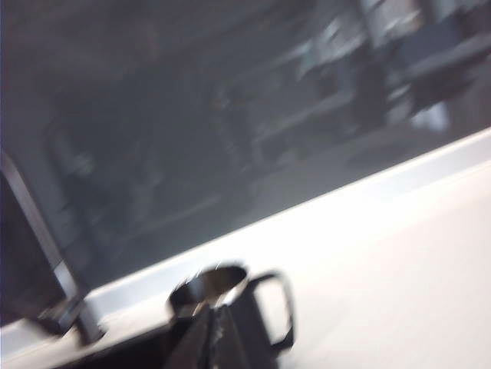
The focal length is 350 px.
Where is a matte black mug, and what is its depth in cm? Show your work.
Pixel: (219, 287)
Opposite edges: (197, 275), (293, 338)
Size in the image = sqrt((293 - 197)**2 + (338 - 275)**2) = 115 px
Physical size ~ 11.8 cm
Distance from the camera = focal length * physical size / size in the image = 350 * 11.8 / 115 = 35.9 cm
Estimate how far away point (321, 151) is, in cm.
63.8
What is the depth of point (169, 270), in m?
0.643
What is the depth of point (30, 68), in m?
0.585
